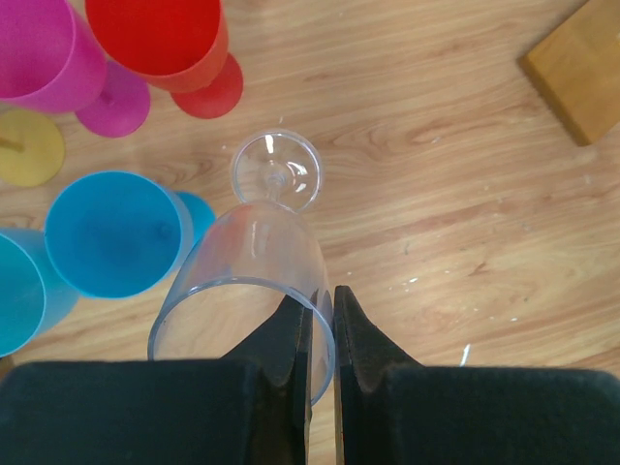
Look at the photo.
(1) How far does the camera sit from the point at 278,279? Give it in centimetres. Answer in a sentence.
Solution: The estimated depth of the point at 278,279 from the camera is 11.5 centimetres.
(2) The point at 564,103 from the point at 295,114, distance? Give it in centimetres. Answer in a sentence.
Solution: The distance from the point at 564,103 to the point at 295,114 is 28.1 centimetres.
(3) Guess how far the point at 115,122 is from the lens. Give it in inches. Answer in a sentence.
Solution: The camera is separated from the point at 115,122 by 16.4 inches.
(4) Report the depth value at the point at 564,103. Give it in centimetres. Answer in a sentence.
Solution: From where the picture was taken, the point at 564,103 is about 42.7 centimetres away.
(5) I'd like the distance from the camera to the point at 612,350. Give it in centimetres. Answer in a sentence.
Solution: The distance from the camera to the point at 612,350 is 46.5 centimetres.
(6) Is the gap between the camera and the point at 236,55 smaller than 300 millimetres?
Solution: No
